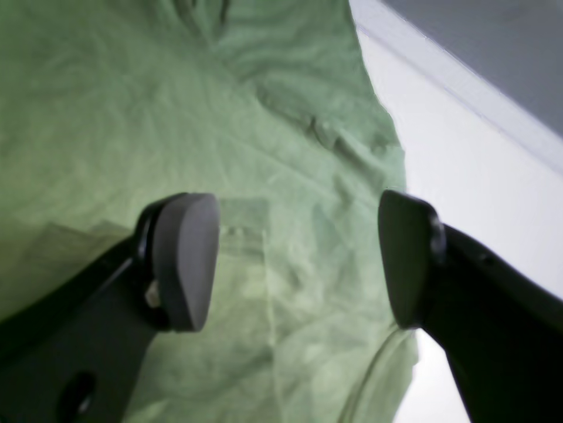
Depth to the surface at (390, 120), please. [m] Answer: 0.262 m
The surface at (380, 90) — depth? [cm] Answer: 27.1 cm
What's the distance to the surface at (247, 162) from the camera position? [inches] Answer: 8.1 in
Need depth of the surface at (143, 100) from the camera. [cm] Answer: 19.0 cm
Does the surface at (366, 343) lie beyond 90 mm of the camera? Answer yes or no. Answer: yes
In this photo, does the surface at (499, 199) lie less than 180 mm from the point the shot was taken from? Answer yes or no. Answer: no
